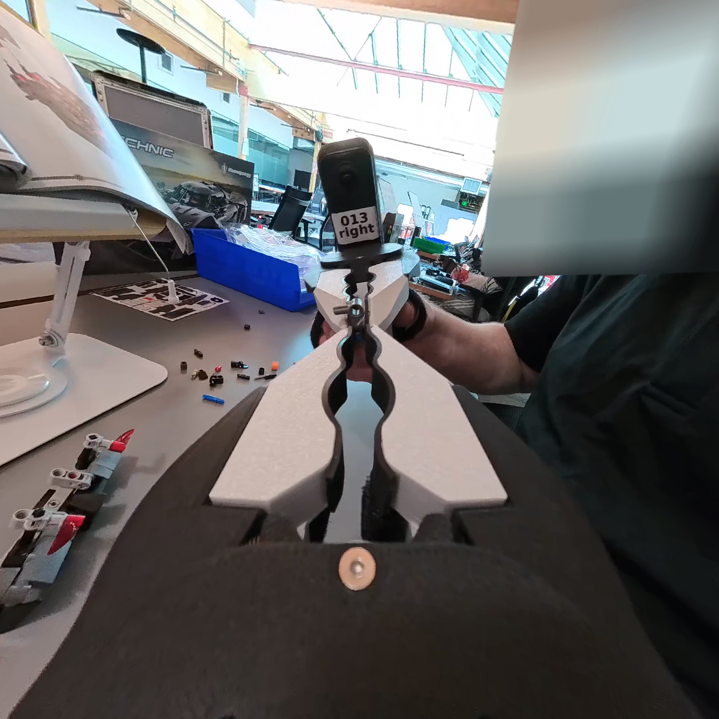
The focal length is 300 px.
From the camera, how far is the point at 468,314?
2.037 m

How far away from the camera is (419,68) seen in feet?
15.759

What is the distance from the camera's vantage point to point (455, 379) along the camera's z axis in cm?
39.7

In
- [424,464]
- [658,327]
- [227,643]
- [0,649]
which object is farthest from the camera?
[658,327]

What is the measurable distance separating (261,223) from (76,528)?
2.861 meters

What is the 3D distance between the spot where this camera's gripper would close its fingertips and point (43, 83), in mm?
359

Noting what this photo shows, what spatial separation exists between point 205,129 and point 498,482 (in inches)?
44.67

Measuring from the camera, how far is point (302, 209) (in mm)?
2595

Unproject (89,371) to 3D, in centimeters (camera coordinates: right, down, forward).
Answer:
(-29.5, 1.3, 33.0)

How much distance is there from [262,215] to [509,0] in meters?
3.223

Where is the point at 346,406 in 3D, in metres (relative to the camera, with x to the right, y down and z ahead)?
(-0.017, 0.061, 0.393)

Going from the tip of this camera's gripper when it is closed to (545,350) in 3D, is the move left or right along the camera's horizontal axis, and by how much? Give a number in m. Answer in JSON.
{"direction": "right", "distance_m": 0.236}

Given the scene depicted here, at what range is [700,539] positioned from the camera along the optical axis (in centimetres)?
15.7

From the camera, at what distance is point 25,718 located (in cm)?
3.9

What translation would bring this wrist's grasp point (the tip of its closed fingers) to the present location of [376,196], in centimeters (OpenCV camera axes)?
(1.4, -12.1, 10.0)

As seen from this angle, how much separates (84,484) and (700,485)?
376mm

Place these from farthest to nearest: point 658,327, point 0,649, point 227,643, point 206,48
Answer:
1. point 206,48
2. point 658,327
3. point 0,649
4. point 227,643

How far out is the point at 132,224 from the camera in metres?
0.293

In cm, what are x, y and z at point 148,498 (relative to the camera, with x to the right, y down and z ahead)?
(-4.4, 2.9, 6.4)

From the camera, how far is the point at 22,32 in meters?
0.269

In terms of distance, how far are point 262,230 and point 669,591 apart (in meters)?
0.820

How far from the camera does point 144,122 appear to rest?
0.777 meters

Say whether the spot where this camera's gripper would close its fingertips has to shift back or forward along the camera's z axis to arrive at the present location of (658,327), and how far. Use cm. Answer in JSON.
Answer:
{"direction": "forward", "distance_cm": 6.9}

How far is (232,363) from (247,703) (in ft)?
1.328

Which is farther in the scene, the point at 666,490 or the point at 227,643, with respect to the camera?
the point at 666,490

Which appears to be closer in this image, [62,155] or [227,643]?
[227,643]

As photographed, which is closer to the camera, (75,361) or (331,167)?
(331,167)
